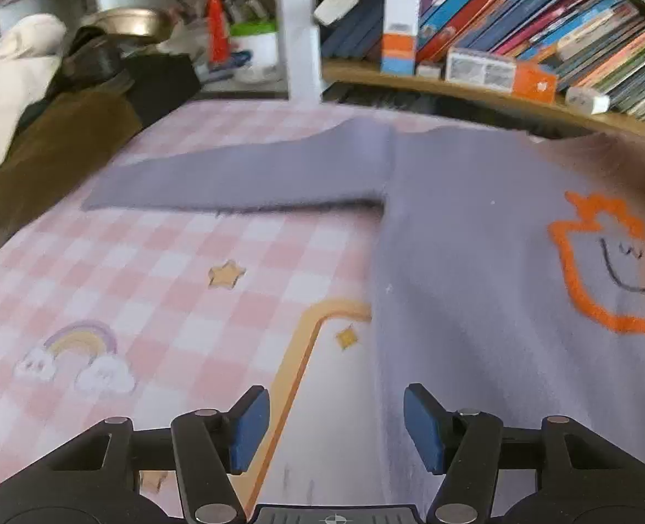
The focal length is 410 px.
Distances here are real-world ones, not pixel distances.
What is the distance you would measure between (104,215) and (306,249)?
0.672 ft

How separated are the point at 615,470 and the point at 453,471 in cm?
3.4

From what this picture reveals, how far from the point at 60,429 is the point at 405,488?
0.191 meters

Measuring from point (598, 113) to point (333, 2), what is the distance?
364mm

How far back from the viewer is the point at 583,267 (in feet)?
0.837

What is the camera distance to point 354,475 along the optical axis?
0.560ft

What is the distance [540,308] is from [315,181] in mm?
206

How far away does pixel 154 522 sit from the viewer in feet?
0.173

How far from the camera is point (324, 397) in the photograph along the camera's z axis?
20.4 centimetres

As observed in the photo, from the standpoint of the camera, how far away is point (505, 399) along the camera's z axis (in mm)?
185

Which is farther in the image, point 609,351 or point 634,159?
point 634,159

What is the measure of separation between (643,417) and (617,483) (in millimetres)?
170

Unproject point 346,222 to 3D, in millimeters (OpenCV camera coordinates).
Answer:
(19, -31, 315)

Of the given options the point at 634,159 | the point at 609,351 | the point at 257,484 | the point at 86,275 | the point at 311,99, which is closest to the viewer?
the point at 257,484

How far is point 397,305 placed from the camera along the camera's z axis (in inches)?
9.27

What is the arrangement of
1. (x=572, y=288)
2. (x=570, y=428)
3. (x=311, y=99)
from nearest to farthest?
(x=570, y=428) → (x=572, y=288) → (x=311, y=99)

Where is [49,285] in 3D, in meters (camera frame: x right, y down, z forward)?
(-0.221, 0.014, 0.280)

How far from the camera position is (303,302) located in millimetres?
254

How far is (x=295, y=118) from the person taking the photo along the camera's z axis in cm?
47.8

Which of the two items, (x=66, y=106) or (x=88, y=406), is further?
(x=66, y=106)

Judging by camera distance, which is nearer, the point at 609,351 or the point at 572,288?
the point at 609,351

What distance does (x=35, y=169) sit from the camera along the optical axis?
358mm

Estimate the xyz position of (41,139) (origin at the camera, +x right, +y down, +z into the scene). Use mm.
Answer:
(-322, -147, 378)
